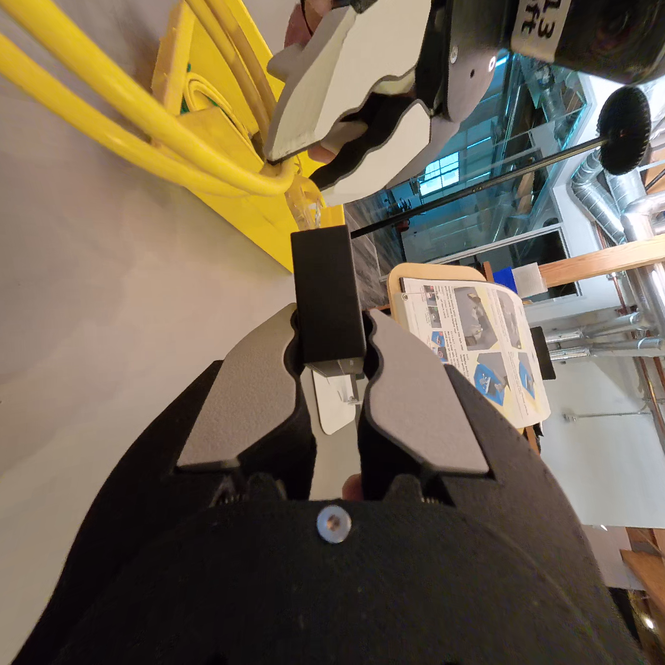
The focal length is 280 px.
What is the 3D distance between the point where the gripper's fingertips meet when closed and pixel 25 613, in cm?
23.4

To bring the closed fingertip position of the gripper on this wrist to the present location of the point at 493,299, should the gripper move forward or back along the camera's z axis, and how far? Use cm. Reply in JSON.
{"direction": "forward", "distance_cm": 42.2}

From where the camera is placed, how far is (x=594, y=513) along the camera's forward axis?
3627mm

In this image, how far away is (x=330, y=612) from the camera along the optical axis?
0.04 m

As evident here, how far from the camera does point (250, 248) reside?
41.0 centimetres

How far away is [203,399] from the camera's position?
7.8 centimetres

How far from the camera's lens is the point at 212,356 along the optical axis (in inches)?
11.94

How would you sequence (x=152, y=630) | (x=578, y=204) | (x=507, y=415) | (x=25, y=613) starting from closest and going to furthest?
(x=152, y=630) → (x=25, y=613) → (x=507, y=415) → (x=578, y=204)

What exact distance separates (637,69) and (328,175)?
0.13 m

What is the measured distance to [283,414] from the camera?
74mm

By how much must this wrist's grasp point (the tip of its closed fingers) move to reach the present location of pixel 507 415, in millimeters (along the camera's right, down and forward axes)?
(312, 159, 354)

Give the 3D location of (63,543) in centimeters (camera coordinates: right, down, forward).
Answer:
(-16.4, 12.9, 17.1)

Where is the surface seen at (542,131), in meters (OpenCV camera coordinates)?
(2.528, -2.424, 3.358)

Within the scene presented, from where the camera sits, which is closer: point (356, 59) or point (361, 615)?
point (361, 615)

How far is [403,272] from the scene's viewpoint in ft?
1.68

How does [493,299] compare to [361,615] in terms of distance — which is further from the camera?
[493,299]

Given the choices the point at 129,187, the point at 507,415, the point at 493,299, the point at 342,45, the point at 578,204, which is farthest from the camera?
the point at 578,204

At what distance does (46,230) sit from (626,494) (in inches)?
218.06

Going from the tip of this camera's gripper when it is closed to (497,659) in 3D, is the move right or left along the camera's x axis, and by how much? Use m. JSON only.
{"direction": "right", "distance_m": 0.021}

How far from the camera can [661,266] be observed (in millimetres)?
2283

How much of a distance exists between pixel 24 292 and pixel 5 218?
48 mm

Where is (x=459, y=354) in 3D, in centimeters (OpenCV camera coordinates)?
(22.8, 4.0, 50.0)

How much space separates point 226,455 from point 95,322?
8.57 inches

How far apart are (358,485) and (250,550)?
0.10 meters

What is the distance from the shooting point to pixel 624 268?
2270mm

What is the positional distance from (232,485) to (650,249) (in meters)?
3.33

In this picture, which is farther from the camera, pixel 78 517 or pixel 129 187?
pixel 129 187
